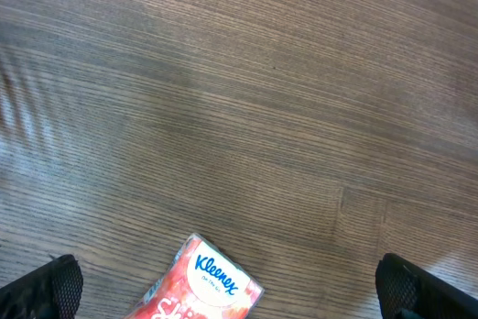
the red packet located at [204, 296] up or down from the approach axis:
down
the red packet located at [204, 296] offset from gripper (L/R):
1.3 cm to the left
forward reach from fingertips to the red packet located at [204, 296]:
4.2 cm
